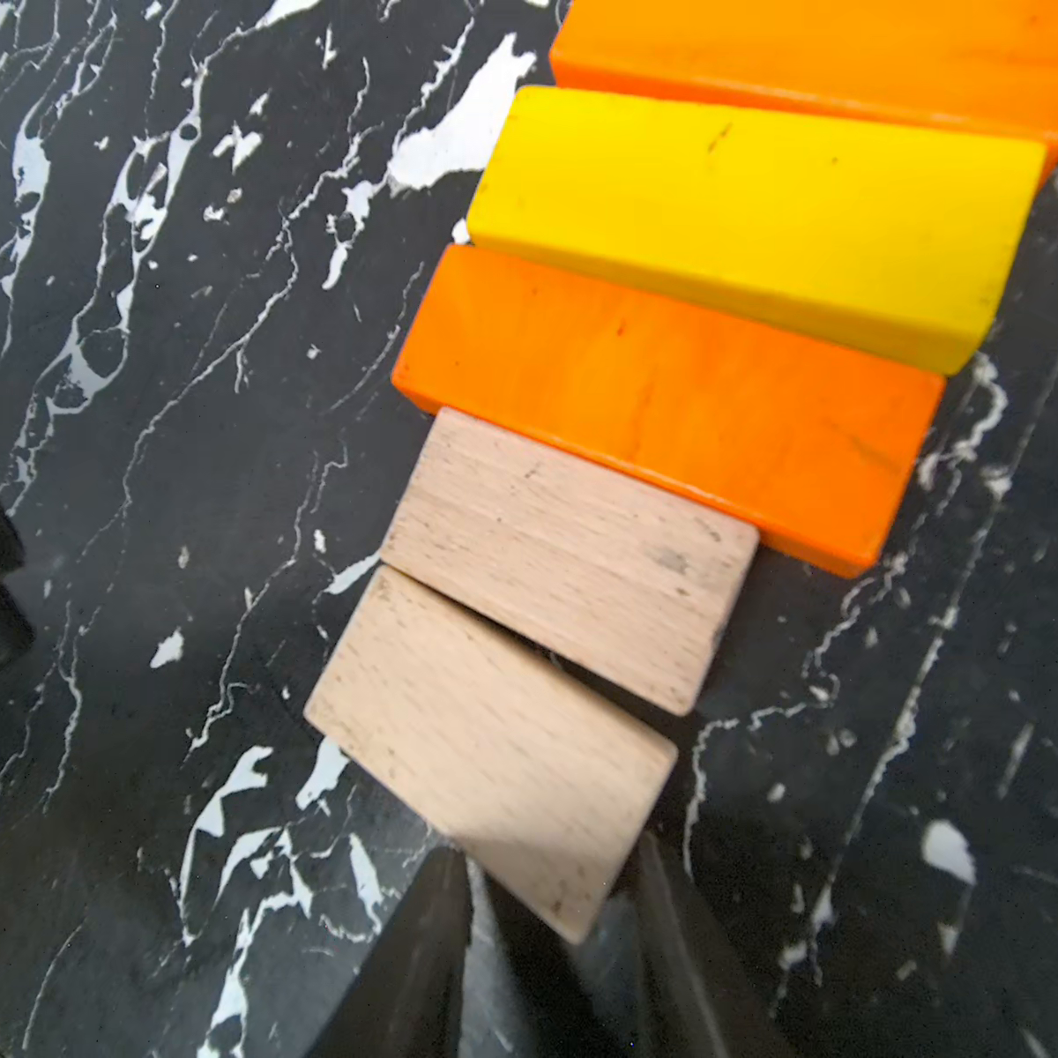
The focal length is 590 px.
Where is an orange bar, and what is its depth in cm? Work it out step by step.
Position in the image: (763, 420)
Edges: (425, 298), (906, 482)
Span in pixels = sqrt((906 - 425)^2 + (482 - 298)^2) = 515 px
Physical span: about 8.7 cm
Depth = focal length * physical span / span in pixels = 590 * 8.7 / 515 = 10.0 cm
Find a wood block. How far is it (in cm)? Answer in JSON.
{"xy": [503, 751], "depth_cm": 9.0}
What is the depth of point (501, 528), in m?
0.101
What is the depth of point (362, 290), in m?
0.137
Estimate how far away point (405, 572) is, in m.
0.105
